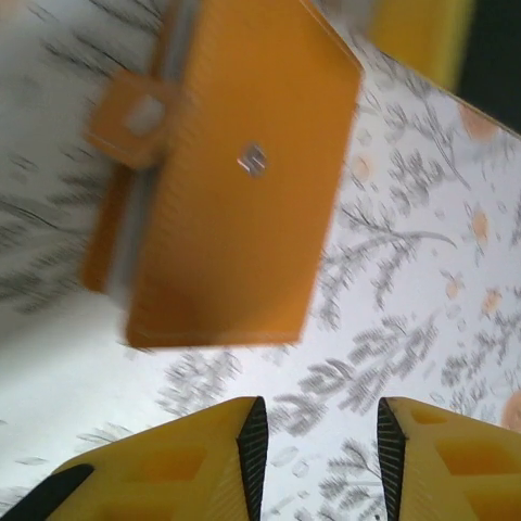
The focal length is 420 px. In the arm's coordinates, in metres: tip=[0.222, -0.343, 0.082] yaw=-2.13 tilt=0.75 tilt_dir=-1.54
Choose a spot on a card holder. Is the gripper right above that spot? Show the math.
Card holder: pixel (236, 185)
Where the gripper would land: (203, 352)
Error right in the image ≈ -0.006 m (measured in the arm's xy plane; from this camera angle, the point appears right of the landing spot)
Error up in the image ≈ 0.053 m
Image right, in the arm's axes = (cos(yaw), sin(yaw)) = (cos(-2.13), sin(-2.13)) = (-0.531, -0.848)
Image up, in the arm's axes = (-sin(yaw), cos(yaw)) = (0.848, -0.531)
Move = error right × image right + error up × image up = -0.006 × (-0.531, -0.848) + 0.053 × (0.848, -0.531) = (0.048, -0.023) m
Target = tip + move = (0.222, -0.343) + (0.048, -0.023) = (0.270, -0.366) m
Length of the move = √(0.048² + (-0.023)²) = 0.053 m
Lined up (within 0.02 m)? 0.053 ≥ 0.02, so no
